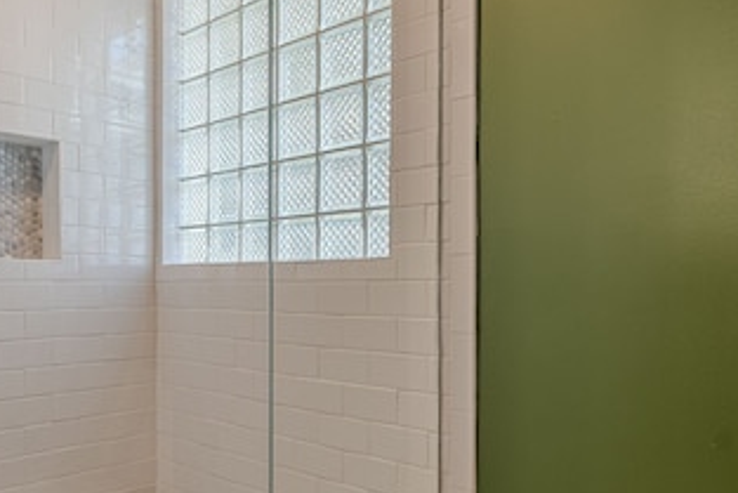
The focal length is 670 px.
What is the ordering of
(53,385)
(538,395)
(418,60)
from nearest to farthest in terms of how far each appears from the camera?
(538,395) < (418,60) < (53,385)

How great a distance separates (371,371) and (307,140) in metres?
0.66

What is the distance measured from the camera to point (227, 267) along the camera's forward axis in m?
1.98

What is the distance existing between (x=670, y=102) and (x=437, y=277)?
1.81 feet

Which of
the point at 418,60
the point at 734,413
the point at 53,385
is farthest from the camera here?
the point at 53,385

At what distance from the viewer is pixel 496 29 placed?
1396 millimetres

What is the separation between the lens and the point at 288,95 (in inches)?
74.6

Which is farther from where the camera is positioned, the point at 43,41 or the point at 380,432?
the point at 43,41

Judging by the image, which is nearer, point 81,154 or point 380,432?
point 380,432

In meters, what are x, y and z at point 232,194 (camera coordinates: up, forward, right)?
(0.16, 2.08, -0.43)

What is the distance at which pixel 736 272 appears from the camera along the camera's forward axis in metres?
1.11

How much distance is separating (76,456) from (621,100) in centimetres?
175

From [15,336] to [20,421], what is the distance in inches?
9.7

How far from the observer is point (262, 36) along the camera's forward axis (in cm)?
201

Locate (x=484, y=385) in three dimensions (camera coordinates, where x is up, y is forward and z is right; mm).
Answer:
(-288, 1385, 231)

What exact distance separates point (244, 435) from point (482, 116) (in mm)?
1116

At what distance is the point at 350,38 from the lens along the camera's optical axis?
5.76 ft

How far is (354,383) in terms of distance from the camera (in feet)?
5.30

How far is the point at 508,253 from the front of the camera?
1.36 m

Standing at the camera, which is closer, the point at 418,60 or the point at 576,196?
the point at 576,196

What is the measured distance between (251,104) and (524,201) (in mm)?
1024

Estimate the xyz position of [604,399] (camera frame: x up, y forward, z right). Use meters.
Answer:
(-0.28, 1.23, 0.42)

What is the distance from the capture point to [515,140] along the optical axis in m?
1.36
